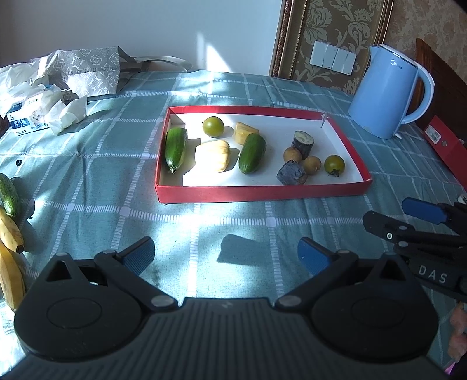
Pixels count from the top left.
<question>What's the small cucumber seen at (253, 149)'s width, in inches?</question>
<answer>I'd put it at 1.2 inches.</answer>
<question>which one is more distant the small cucumber seen at (253, 149) or the blue kettle seen at (378, 107)</question>
<answer>I'd go with the blue kettle.</answer>
<question>Need depth of the red box seen at (276, 124) from the camera. (in inches)</question>
<answer>I'd estimate 15.7 inches.</answer>
